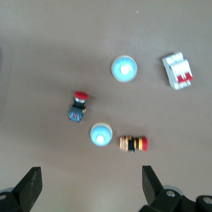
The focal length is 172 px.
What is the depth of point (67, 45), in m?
0.44
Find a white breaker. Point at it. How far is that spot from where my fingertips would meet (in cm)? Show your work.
Where the fingertips would meet: pixel (91, 168), depth ≈ 16.4 cm
White breaker: pixel (177, 71), depth ≈ 37.3 cm
Ahead = object depth - fingertip depth = 37.3 - 16.4 = 20.9 cm
Right of the fingertips ≈ 17.4 cm
Down from the fingertips ≈ -13.7 cm
Total distance = sqrt(ahead^2 + right^2 + down^2) = sqrt(20.9^2 + 17.4^2 + (-13.7)^2) = 30.5 cm
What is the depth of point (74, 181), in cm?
55.9
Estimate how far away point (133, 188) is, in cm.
54.8
